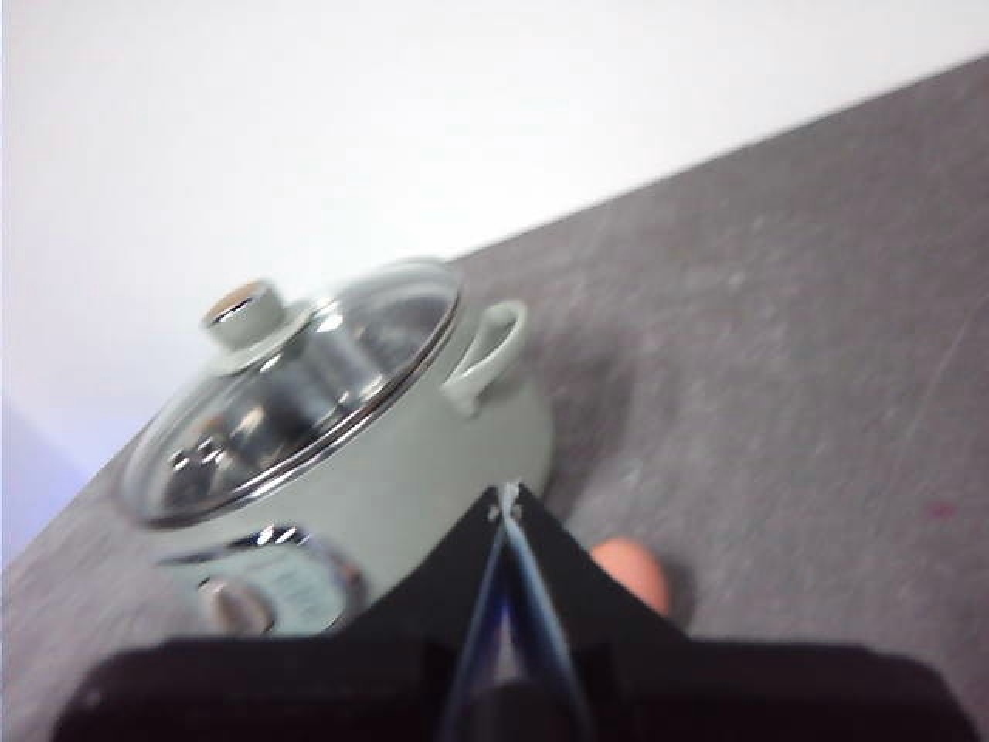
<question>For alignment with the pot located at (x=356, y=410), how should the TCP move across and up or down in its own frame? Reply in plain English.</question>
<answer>The gripper should go 71 millimeters to the left and 65 millimeters down.</answer>
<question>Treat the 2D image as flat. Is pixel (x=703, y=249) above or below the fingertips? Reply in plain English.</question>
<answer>Pixel (x=703, y=249) appears above the fingertips in the 2D image.</answer>
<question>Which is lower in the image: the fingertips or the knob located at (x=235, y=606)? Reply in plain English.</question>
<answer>In the image, the knob located at (x=235, y=606) appears lower than the fingertips.</answer>
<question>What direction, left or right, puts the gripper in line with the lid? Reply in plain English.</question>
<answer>I'd say left.</answer>
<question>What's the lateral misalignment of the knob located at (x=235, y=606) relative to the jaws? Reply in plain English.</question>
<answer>Roughly 132 millimeters to the left.</answer>
